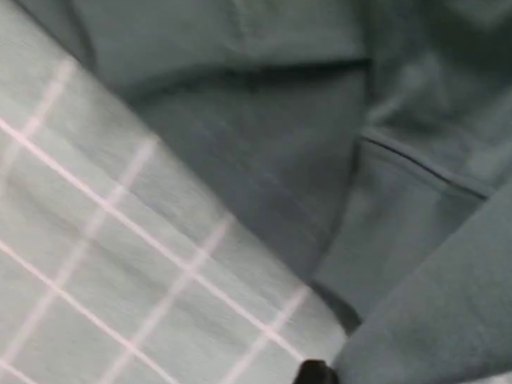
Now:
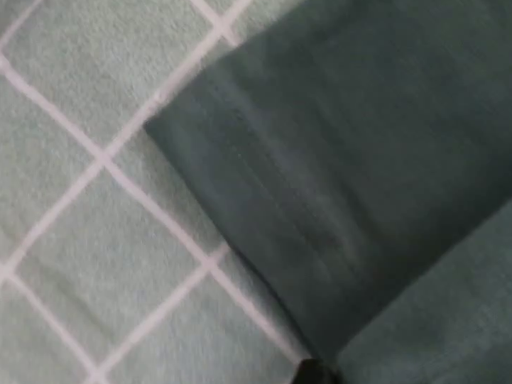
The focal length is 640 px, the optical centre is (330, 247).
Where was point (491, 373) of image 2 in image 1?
out of view
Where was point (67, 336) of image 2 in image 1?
out of view
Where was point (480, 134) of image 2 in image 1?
out of view
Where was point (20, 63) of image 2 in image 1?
out of view
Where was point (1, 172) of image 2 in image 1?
out of view
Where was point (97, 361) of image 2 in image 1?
out of view
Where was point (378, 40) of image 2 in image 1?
out of view
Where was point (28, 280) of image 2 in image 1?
out of view
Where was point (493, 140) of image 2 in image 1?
out of view
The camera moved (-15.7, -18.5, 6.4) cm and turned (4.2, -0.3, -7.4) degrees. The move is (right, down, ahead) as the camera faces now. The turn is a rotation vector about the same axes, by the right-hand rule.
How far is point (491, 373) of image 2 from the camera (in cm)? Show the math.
In image 1: out of view, so can't triangulate
Depth ≈ 16.4 cm
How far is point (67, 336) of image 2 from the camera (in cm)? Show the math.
In image 1: out of view, so can't triangulate
Depth ≈ 18.7 cm
